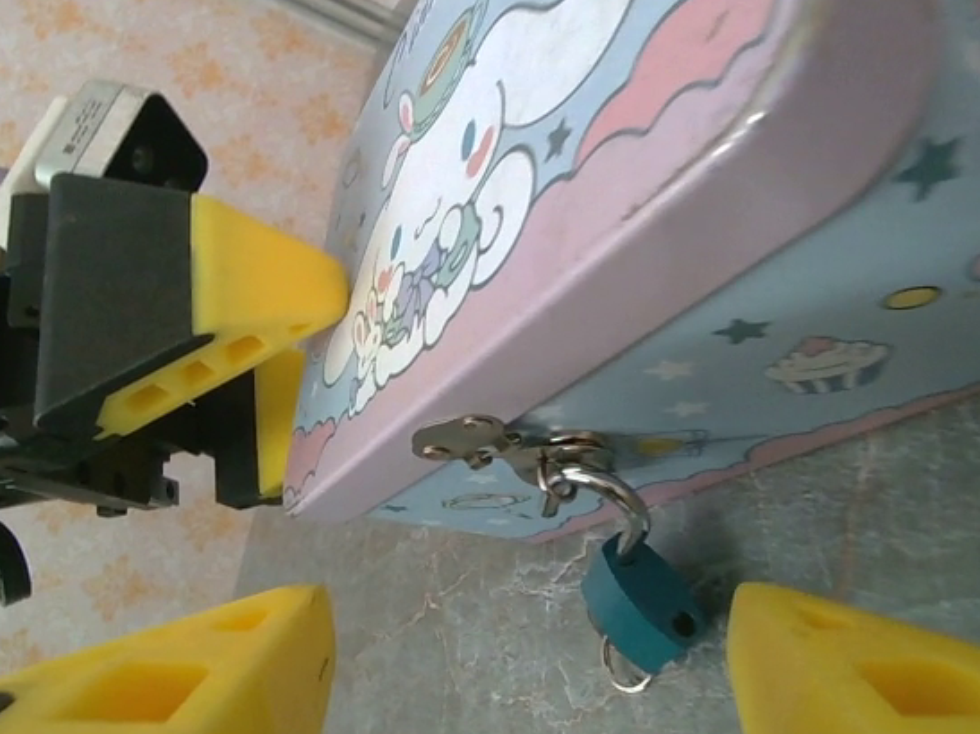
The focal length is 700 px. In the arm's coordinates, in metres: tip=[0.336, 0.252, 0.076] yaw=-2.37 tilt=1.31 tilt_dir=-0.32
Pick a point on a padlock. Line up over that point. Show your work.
Padlock: at (640, 600)
Going straight down, the gripper lands at: (833, 657)
Gap right in the picture ≈ -0.025 m
Gap up in the picture ≈ 0.012 m
Picture right, in the arm's axes = (cos(yaw), sin(yaw)) = (cos(-2.37), sin(-2.37)) = (-0.717, -0.697)
Picture up, in the arm's axes = (-sin(yaw), cos(yaw)) = (0.697, -0.717)
Move = gap right × picture right + gap up × picture up = -0.025 × (-0.717, -0.697) + 0.012 × (0.697, -0.717) = (0.026, 0.009) m
Target = tip + move = (0.336, 0.252) + (0.026, 0.009) = (0.362, 0.261) m
Length of the move = √(0.026² + 0.009²) = 0.028 m
Lined up to begin with (within 0.02 m)? 0.028 ≥ 0.02, so no
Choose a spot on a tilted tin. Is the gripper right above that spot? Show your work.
Tilted tin: at (665, 163)
Going straight down, the gripper lands at: (833, 657)
Gap right in the picture ≈ 0.050 m, ignoring height (the point only appears left of the landing spot because of the viewpoint)
Gap up in the picture ≈ 0.031 m
Picture right, in the arm's axes = (cos(yaw), sin(yaw)) = (cos(-2.37), sin(-2.37)) = (-0.717, -0.697)
Picture up, in the arm's axes = (-sin(yaw), cos(yaw)) = (0.697, -0.717)
Move = gap right × picture right + gap up × picture up = 0.050 × (-0.717, -0.697) + 0.031 × (0.697, -0.717) = (-0.014, -0.057) m
Target = tip + move = (0.336, 0.252) + (-0.014, -0.057) = (0.322, 0.195) m
Length of the move = √((-0.014)² + (-0.057)²) = 0.059 m
Lined up (within 0.02 m)? 0.059 ≥ 0.02, so no
